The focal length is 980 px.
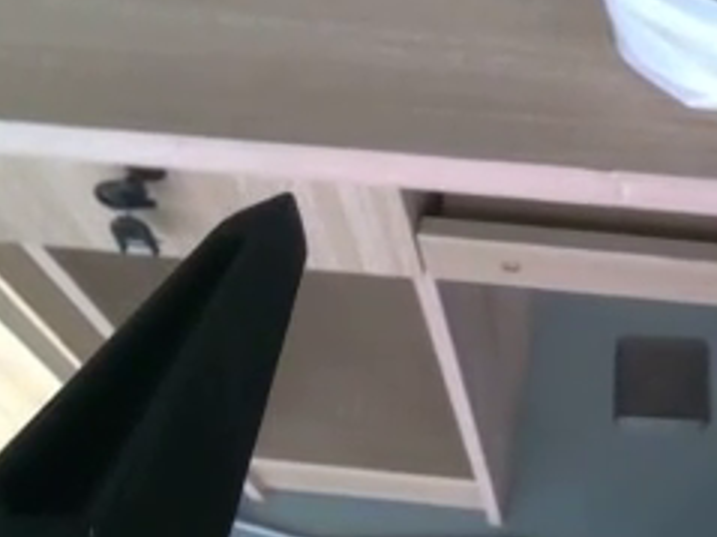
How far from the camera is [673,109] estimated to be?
48.2 centimetres

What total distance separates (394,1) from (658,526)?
72.6cm

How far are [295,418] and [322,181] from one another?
1.847 feet

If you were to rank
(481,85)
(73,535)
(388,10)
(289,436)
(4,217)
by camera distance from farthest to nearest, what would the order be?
(289,436), (4,217), (388,10), (481,85), (73,535)

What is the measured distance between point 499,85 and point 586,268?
0.129 m

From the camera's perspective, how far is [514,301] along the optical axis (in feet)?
3.566

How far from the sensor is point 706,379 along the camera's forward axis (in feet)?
3.722

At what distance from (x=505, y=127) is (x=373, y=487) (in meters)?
0.677

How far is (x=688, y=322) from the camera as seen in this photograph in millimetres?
1184

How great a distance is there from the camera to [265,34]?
1.825 feet

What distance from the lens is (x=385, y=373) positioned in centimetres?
108.0

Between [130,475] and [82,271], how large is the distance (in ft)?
2.299

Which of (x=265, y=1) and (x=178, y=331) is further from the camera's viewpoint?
(x=265, y=1)

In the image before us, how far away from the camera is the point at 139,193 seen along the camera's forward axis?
575 millimetres

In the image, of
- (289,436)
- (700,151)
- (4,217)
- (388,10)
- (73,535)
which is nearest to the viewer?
(73,535)

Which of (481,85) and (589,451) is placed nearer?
(481,85)

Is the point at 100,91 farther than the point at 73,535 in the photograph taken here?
Yes

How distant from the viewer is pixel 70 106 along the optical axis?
1.802ft

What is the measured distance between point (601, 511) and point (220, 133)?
2.400ft

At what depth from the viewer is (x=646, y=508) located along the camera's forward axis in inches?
42.17

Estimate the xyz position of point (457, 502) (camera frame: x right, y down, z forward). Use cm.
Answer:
(10.7, 25.4, 109.4)

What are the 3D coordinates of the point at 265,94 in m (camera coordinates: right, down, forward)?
(-0.045, -0.087, 0.532)

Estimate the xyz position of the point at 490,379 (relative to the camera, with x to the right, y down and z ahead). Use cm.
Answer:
(12.1, 10.3, 92.4)
